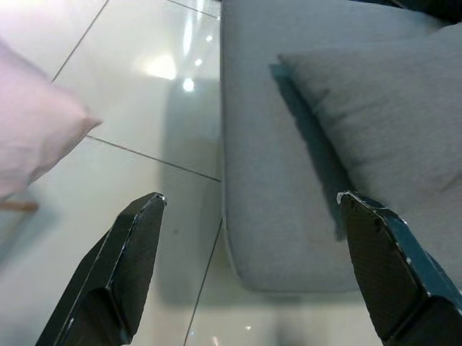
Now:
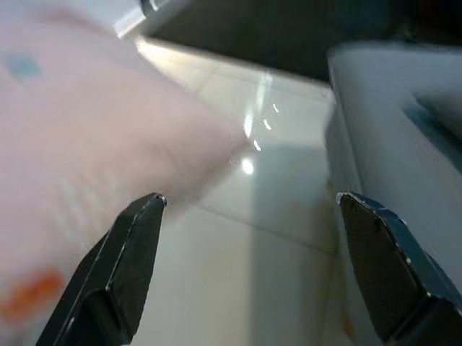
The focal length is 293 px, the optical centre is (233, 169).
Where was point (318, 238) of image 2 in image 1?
[221, 170]
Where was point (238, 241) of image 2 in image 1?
[145, 175]
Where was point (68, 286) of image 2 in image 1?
on the gripper
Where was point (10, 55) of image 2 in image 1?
out of view
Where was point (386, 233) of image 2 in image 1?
on the gripper
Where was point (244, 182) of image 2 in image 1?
[151, 117]
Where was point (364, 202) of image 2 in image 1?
on the gripper
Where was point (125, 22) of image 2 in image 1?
out of view
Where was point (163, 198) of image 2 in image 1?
on the gripper
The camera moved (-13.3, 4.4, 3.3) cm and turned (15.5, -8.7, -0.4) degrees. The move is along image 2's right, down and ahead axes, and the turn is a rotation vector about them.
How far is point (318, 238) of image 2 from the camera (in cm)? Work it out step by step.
Match in image 1: (221, 170)
Lens distortion: small
Corrected for the turn = (221, 170) rotated by (-15.5, 8.7, 0.4) degrees = (266, 252)
Disparity in x = 266 − 318 = -52 px
Pixels from centre = 266 − 233 = 33 px
Depth = (focal length × move right − pixels from centre × move ahead) ÷ disparity = (293 × (-13.3) − 33 × 3.3) ÷ (-52) = (-3896.9 − 108.9) ÷ (-52) = -4005.8 ÷ (-52) = 77.0 cm
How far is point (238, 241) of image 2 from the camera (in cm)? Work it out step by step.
Match in image 1: (145, 175)
Lens distortion: small
Corrected for the turn = (145, 175) rotated by (-15.5, 8.7, 0.4) degrees = (189, 255)
Disparity in x = 189 − 238 = -49 px
Pixels from centre = 189 − 233 = -44 px
Depth = (focal length × move right − pixels from centre × move ahead) ÷ disparity = (293 × (-13.3) − (-44) × 3.3) ÷ (-49) = (-3896.9 − (-145.2)) ÷ (-49) = -3751.7 ÷ (-49) = 76.6 cm
